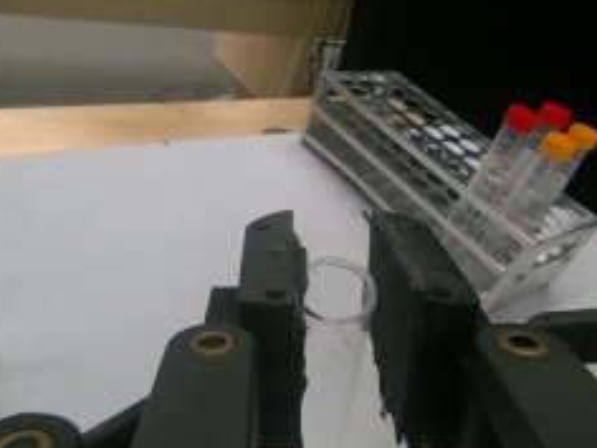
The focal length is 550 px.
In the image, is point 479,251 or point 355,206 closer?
point 479,251

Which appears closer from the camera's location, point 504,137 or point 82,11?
point 504,137

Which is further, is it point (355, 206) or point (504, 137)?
point (355, 206)

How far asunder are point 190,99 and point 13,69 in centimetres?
60.3

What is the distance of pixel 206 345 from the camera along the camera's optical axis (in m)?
0.074

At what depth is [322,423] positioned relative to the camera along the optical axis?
12.2 centimetres

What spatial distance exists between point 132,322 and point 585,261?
0.426 metres

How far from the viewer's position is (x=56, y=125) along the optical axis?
1.559 feet

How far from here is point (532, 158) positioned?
1.399ft

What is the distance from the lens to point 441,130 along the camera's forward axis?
480 millimetres

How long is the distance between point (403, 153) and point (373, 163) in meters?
0.035

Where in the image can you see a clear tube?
(330, 365)

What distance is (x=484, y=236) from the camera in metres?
0.410

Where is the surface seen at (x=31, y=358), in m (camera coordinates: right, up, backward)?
(-0.136, -0.068, -0.271)

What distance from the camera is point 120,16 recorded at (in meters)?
1.499

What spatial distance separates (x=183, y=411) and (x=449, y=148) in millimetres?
426

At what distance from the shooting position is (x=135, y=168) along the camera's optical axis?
426 mm

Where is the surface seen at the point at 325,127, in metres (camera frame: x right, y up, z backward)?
(0.024, 0.089, -0.520)
